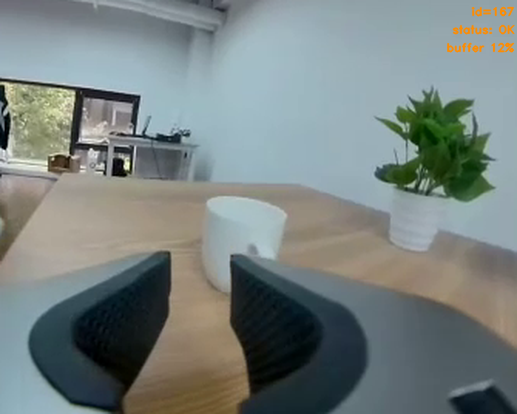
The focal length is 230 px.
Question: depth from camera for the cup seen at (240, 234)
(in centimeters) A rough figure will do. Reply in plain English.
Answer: Along the camera's viewing axis, the cup seen at (240, 234) is 20 centimetres out.

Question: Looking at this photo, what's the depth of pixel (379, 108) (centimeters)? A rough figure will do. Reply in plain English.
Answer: From where the picture was taken, pixel (379, 108) is about 110 centimetres away.

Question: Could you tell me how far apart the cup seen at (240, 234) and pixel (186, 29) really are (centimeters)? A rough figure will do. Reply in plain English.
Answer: The segment joining the cup seen at (240, 234) and pixel (186, 29) has a length of 367 centimetres.

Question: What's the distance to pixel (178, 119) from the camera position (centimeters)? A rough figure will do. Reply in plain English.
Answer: Pixel (178, 119) is at a depth of 314 centimetres.

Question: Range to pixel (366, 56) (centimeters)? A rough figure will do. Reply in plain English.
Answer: Pixel (366, 56) has a depth from the camera of 108 centimetres.

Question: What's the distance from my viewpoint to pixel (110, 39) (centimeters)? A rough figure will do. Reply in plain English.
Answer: In camera coordinates, pixel (110, 39) has a depth of 216 centimetres.

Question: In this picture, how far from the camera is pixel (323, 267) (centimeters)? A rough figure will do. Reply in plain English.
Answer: The camera is separated from pixel (323, 267) by 32 centimetres.

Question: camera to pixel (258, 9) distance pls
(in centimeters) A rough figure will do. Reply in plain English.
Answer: Pixel (258, 9) sits 176 centimetres from the camera.

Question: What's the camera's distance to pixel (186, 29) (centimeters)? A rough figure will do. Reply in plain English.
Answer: Pixel (186, 29) has a depth from the camera of 263 centimetres.

